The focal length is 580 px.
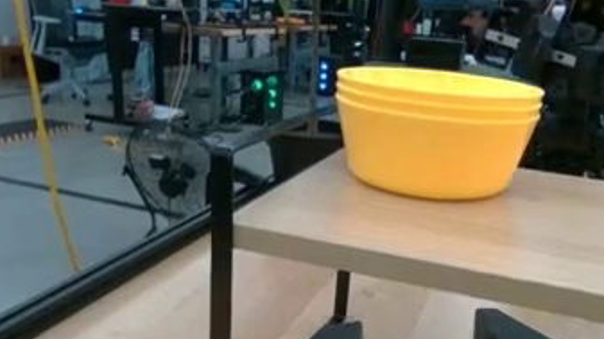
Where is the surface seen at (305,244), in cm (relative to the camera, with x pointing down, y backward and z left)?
(3.3, -25.3, -0.2)

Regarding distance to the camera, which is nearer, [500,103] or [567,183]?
[500,103]

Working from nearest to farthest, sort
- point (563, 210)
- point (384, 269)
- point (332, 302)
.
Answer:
1. point (384, 269)
2. point (563, 210)
3. point (332, 302)

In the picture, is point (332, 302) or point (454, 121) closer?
point (454, 121)

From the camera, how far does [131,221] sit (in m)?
2.759

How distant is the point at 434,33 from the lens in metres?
1.263

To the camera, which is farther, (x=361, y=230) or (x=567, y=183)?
(x=567, y=183)

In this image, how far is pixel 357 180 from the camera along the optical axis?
33.3cm

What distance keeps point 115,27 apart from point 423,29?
2.738 metres

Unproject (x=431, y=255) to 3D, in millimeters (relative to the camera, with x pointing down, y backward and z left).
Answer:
(36, -237, -54)

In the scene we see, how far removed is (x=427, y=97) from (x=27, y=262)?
231.1cm

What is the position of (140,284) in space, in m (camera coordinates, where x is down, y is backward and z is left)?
(0.100, -0.507, 0.137)

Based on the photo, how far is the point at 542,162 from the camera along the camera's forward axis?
69.3cm

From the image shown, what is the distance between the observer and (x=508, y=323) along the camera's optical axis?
93mm

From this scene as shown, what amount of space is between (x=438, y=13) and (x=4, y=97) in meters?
4.657

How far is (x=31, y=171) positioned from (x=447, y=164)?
3457 mm

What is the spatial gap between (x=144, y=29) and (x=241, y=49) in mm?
679

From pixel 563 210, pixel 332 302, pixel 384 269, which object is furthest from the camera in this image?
pixel 332 302

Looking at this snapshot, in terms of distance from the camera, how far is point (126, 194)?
3.078 meters

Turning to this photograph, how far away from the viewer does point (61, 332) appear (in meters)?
0.428

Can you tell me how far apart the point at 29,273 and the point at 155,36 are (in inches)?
68.85

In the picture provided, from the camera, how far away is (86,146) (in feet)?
12.716

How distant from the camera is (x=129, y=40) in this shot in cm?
365.4
